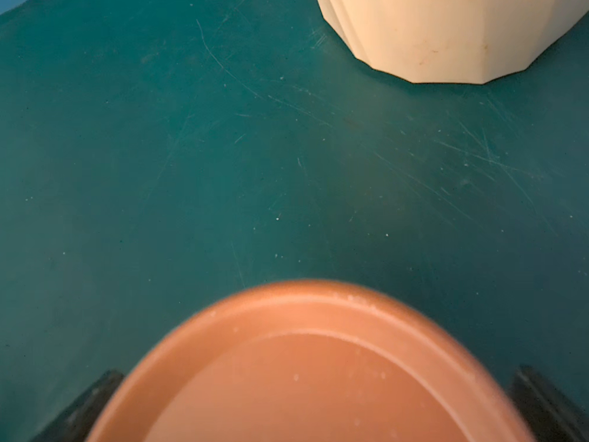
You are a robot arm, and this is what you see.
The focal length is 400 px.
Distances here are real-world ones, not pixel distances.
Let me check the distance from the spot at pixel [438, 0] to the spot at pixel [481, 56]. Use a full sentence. The actual distance between the spot at pixel [438, 0] and the spot at pixel [481, 56] is close to 44 mm.
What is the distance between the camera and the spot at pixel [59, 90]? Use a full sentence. From the viewpoint of this photo, the spot at pixel [59, 90] is 254 mm away.
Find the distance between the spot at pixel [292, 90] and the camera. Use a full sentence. The spot at pixel [292, 90] lies at roughly 226 mm from the camera.
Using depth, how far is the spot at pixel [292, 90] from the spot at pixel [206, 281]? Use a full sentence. The spot at pixel [206, 281] lies at a distance from the spot at pixel [292, 90] of about 110 mm.
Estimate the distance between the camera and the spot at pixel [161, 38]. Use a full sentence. Along the camera's viewing axis, the spot at pixel [161, 38] is 257 mm out.
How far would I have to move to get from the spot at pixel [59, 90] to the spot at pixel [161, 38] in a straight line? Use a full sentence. Taking depth into account, the spot at pixel [59, 90] and the spot at pixel [161, 38] are 72 mm apart.
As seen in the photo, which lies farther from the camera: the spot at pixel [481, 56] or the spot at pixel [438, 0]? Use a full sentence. Comparing how far the spot at pixel [481, 56] and the spot at pixel [438, 0] are from the camera, the farther is the spot at pixel [481, 56].
